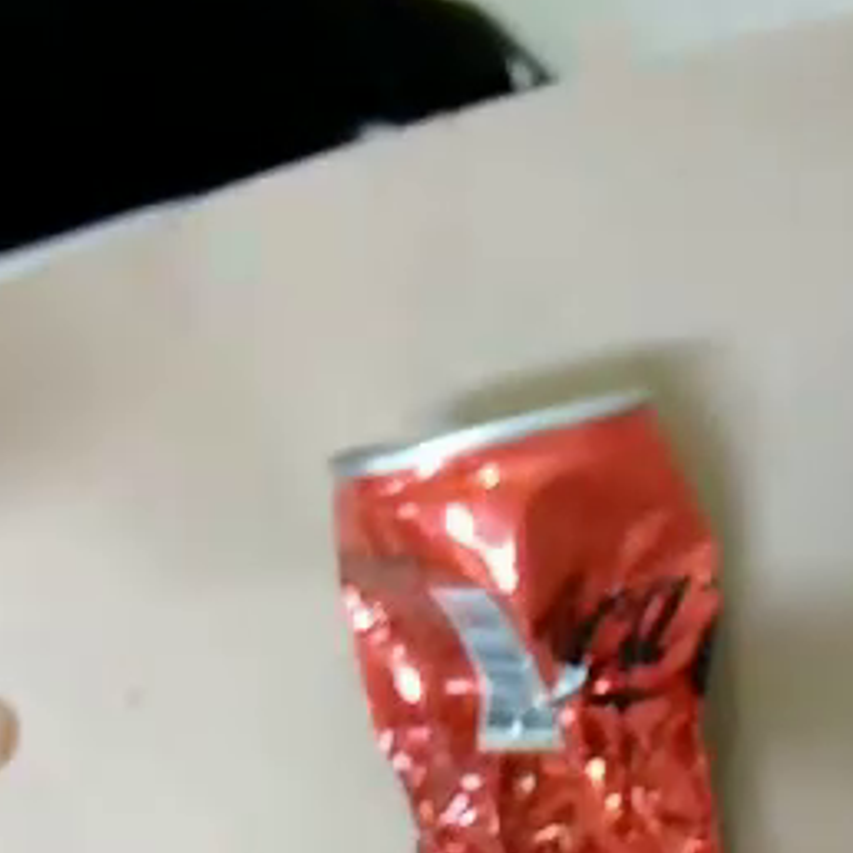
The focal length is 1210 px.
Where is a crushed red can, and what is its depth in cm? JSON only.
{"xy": [530, 557], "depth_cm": 16.5}
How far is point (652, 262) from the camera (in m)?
0.194
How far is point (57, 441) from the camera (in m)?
0.242
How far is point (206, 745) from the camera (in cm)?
24.5
